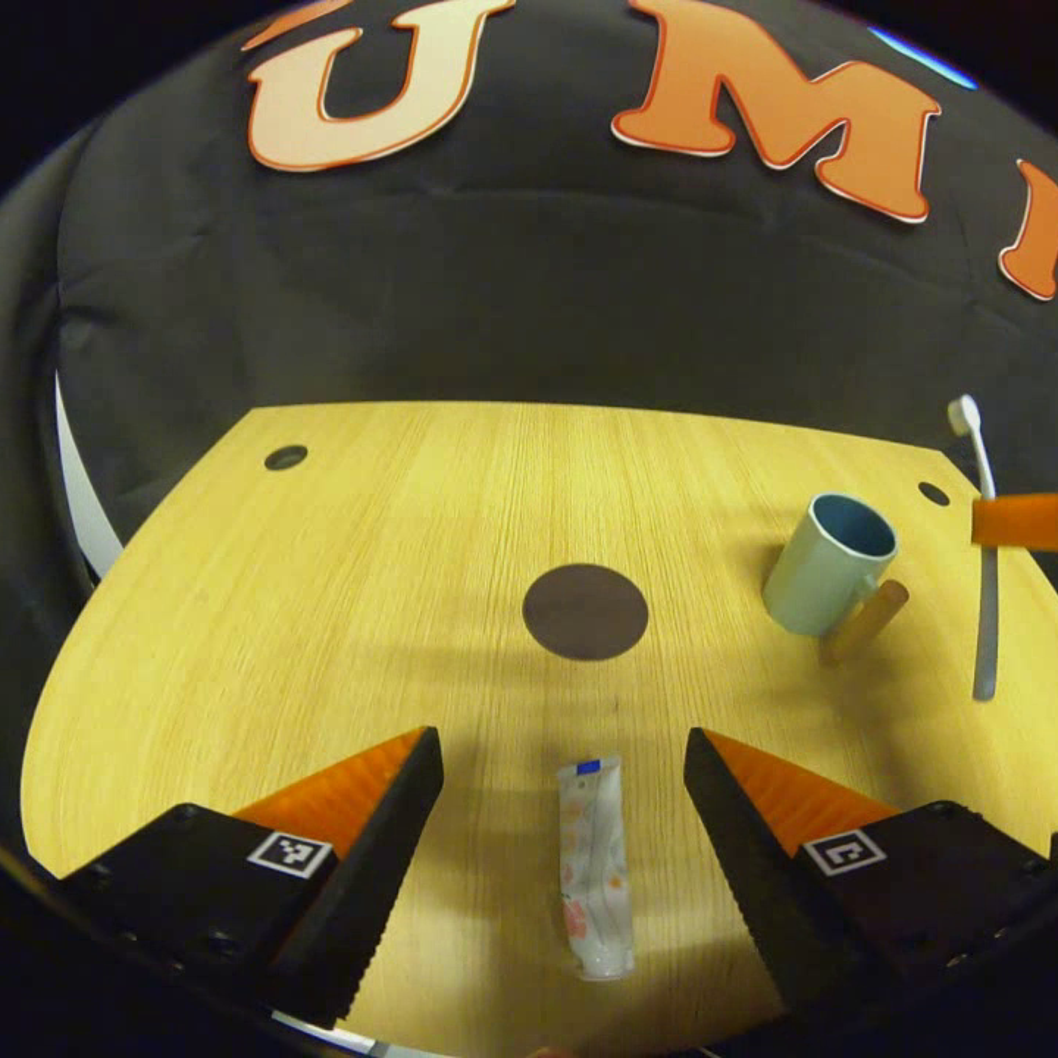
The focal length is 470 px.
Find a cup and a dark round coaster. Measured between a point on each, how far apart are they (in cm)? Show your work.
Cup: at (828, 563), depth ~ 25.9 cm
Dark round coaster: at (585, 612), depth ~ 30.4 cm
Difference in the image plane ~ 15.5 cm
Depth difference = 30.4 - 25.9 = 4.5 cm
Straight-line distance = sqrt(difference in the image plane**2 + depth difference**2) = sqrt(15.5**2 + 4.5**2) = 16.1 cm
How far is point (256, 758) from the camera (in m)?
0.203
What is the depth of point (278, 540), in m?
0.337
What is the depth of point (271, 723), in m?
0.222
